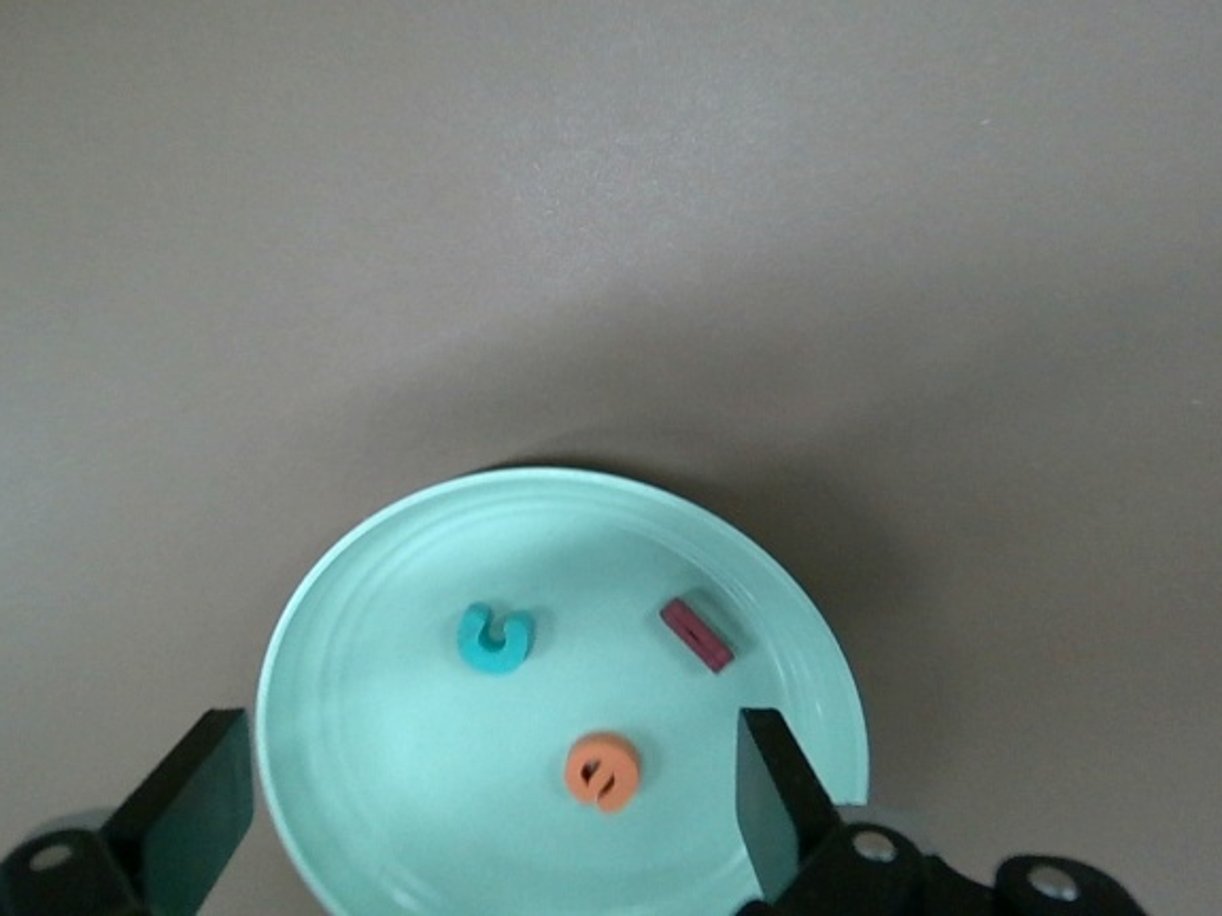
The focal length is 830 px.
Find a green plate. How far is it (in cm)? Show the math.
Pixel: (411, 766)
Edges: (260, 691), (855, 691)
Size in pixels = 855 − 260 = 595 px
True size ≈ 18.9 cm
Distance = focal length × true size / size in pixels = 830 × 18.9 / 595 = 26.4 cm
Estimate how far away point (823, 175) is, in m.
0.25
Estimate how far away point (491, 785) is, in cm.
28.6
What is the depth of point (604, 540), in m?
0.26
